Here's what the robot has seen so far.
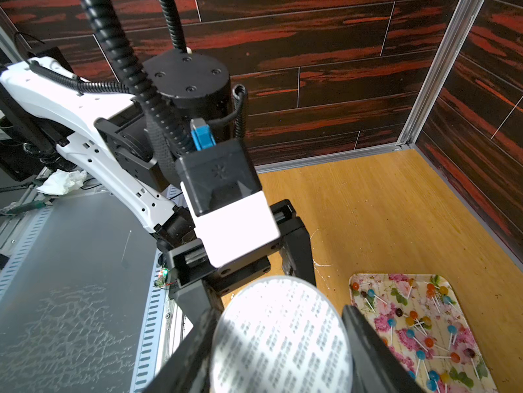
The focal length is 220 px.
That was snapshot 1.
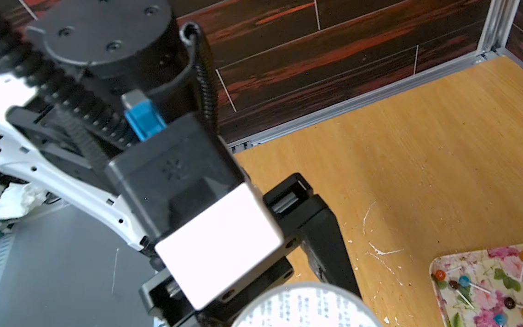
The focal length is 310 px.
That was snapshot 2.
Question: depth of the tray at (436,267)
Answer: 43.5 centimetres

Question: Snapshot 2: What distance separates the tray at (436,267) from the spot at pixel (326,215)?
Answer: 37.9 centimetres

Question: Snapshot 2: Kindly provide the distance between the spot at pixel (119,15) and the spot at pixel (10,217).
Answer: 82.2 centimetres

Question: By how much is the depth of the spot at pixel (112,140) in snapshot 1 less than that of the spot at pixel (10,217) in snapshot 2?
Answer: 53.5 centimetres

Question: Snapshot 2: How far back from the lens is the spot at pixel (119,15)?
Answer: 15.4 centimetres

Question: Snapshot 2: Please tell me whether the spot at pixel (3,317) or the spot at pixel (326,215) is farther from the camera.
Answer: the spot at pixel (3,317)

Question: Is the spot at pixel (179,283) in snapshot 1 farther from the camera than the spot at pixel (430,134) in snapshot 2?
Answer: nope

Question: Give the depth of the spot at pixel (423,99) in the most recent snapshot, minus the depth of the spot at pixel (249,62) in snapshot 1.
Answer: 8.9 centimetres

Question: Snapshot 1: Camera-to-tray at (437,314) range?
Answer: 42.4 centimetres

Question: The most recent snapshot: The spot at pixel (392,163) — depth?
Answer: 57.7 centimetres

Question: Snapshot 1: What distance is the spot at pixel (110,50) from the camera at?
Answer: 9.2 centimetres

